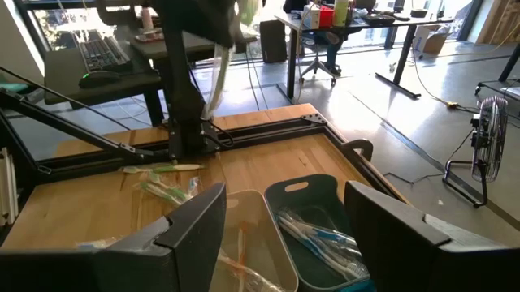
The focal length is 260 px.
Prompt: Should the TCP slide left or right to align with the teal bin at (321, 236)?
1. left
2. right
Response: 2

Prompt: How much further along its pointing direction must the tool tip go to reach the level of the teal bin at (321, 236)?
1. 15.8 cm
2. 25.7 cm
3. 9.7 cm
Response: 2

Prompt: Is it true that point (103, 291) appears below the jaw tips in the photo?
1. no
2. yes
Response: 2

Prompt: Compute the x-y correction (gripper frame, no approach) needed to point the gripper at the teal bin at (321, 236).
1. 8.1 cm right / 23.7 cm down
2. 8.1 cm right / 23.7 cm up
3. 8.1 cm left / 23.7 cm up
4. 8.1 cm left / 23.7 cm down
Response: 1

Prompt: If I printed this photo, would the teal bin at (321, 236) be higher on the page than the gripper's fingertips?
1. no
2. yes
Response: 1

